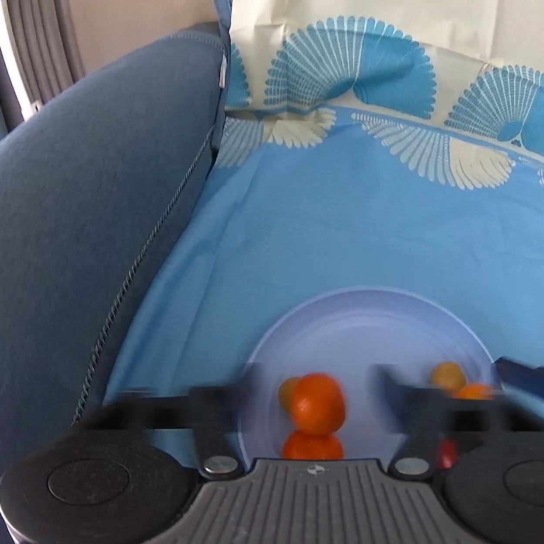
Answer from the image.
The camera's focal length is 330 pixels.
Which of the small yellow fruit at pixel x=447, y=375 or the orange fruit at pixel x=316, y=408 does not have the other one to its right, from the camera's view?
the small yellow fruit
If you extend the line from the small yellow fruit at pixel x=447, y=375 through the orange fruit at pixel x=316, y=408 beyond the orange fruit at pixel x=316, y=408, does it keep heading right or left horizontally?
left
